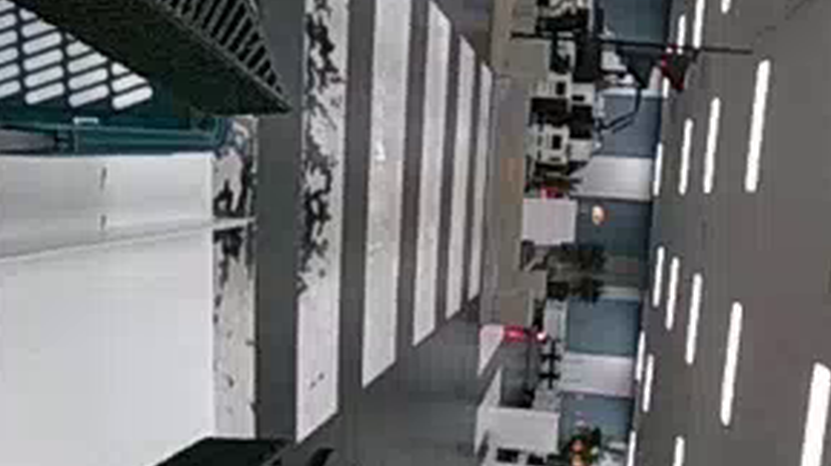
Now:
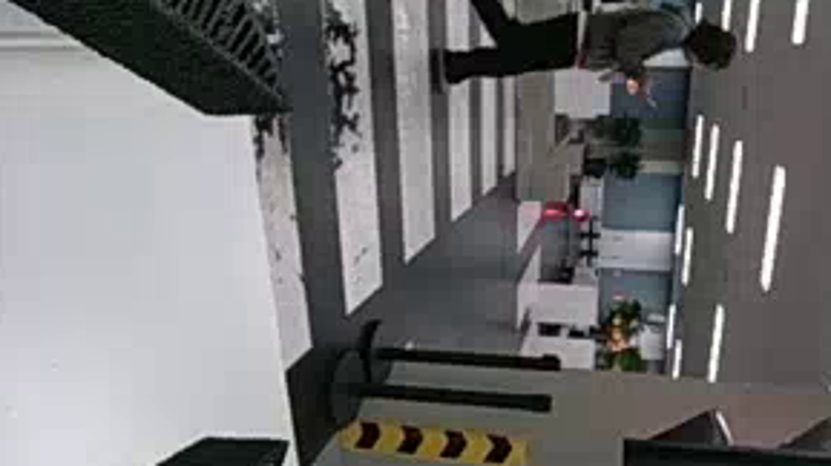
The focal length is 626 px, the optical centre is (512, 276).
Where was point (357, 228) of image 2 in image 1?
[316, 353]
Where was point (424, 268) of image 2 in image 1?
[381, 393]
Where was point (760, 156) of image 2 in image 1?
[718, 291]
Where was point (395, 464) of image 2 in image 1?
out of view
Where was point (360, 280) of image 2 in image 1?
[314, 406]
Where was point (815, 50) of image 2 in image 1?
[767, 197]
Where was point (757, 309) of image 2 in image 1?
[717, 443]
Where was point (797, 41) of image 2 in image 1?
[751, 188]
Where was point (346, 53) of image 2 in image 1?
[322, 182]
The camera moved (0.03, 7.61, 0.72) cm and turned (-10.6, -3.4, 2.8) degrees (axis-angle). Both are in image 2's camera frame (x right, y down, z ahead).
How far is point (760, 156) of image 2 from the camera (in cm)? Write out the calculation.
Match in image 1: (718, 291)
Lens distortion: small
Corrected for the turn = (718, 291) rotated by (10.6, 3.4, -2.8) degrees = (761, 162)
Parallax in y = 162 - 156 = 6 px, too small to triangulate
Depth ≈ 717.7 cm
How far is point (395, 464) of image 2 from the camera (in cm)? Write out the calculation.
Match in image 1: out of view, so can't triangulate
Depth ≈ 272.2 cm
